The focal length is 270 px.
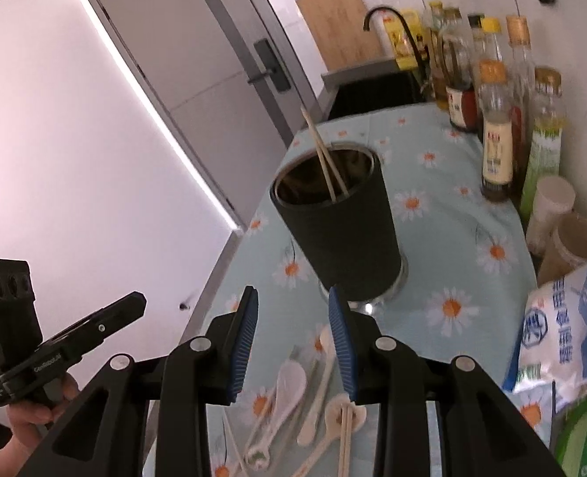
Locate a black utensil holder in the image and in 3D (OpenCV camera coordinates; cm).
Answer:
(338, 221), at (3.7, -1.4, 22.1)

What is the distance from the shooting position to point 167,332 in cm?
149.3

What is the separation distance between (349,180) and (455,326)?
199 millimetres

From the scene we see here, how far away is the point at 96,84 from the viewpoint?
3.394ft

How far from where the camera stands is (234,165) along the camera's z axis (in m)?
1.610

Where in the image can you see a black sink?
(378,89)

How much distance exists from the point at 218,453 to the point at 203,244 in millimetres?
1683

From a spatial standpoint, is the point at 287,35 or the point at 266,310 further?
the point at 287,35

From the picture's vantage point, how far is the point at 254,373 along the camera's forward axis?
12.17 inches

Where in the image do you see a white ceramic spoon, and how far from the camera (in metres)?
[290,380], 0.269 metres

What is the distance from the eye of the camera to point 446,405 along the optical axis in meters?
0.058

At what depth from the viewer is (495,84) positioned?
207mm

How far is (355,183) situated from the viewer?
10.94 inches

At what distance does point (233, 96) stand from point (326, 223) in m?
1.302

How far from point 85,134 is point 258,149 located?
3.309 ft

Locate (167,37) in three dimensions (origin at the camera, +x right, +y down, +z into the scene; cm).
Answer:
(-65.9, -104.2, 100.9)

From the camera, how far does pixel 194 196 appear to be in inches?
68.64

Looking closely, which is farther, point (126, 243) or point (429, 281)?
point (126, 243)

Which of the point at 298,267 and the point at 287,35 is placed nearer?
the point at 298,267

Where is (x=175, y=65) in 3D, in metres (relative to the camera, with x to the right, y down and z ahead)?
(-0.637, -0.923, 1.142)
